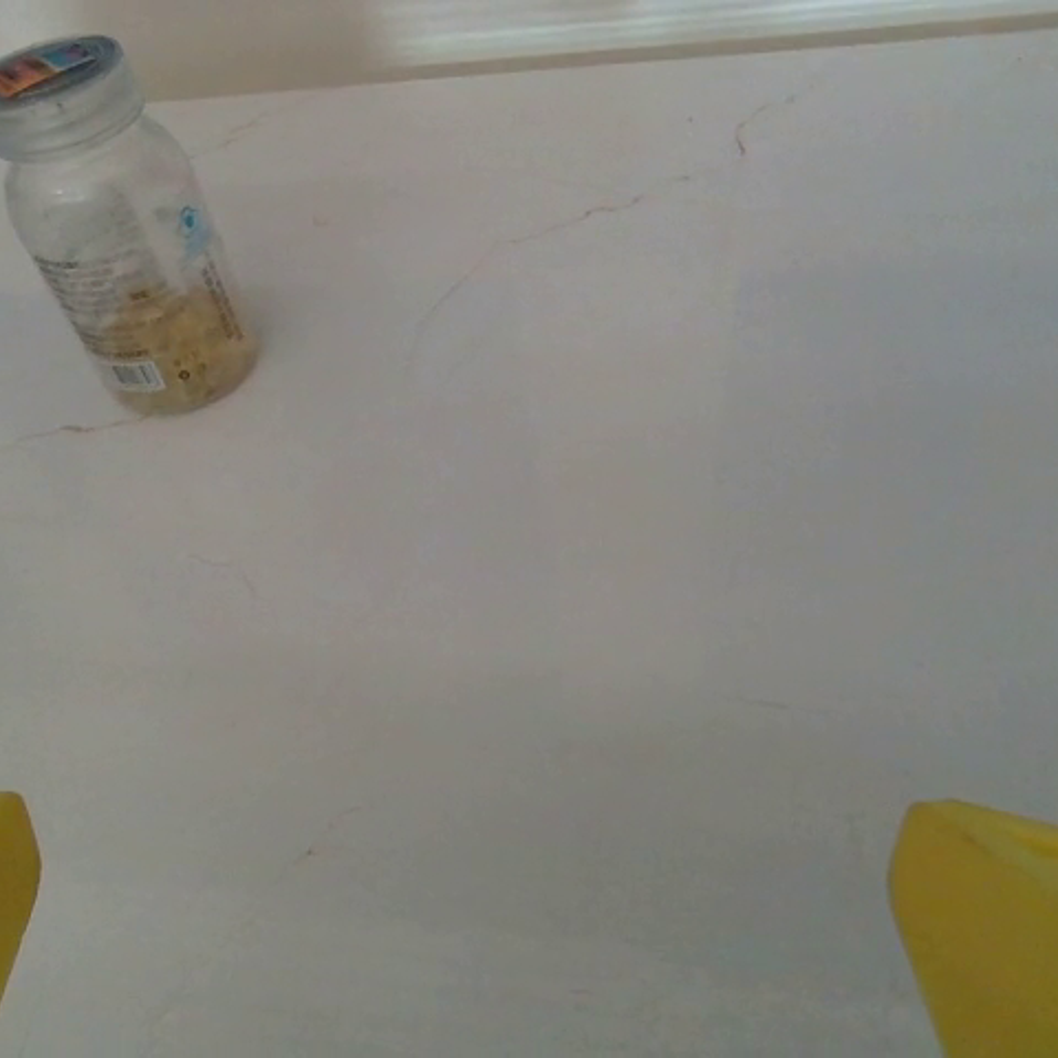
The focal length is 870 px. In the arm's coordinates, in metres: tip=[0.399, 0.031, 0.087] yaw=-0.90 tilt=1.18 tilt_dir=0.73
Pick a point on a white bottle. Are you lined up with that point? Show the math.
White bottle: at (109, 214)
Where the gripper would land if lowered vertically: (519, 1001)
Offset right in the image ≈ -0.094 m
Offset up in the image ≈ 0.170 m
Image right, in the arm's axes = (cos(yaw), sin(yaw)) = (cos(-0.90), sin(-0.90)) = (0.622, -0.783)
Image up, in the arm's axes = (-sin(yaw), cos(yaw)) = (0.783, 0.622)
Move = offset right × image right + offset up × image up = -0.094 × (0.622, -0.783) + 0.170 × (0.783, 0.622) = (0.075, 0.179) m
New position = tip + move = (0.399, 0.031) + (0.075, 0.179) = (0.474, 0.210) m
Length of the move = √(0.075² + 0.179²) = 0.194 m
Lined up (within 0.02 m)? 0.194 ≥ 0.02, so no
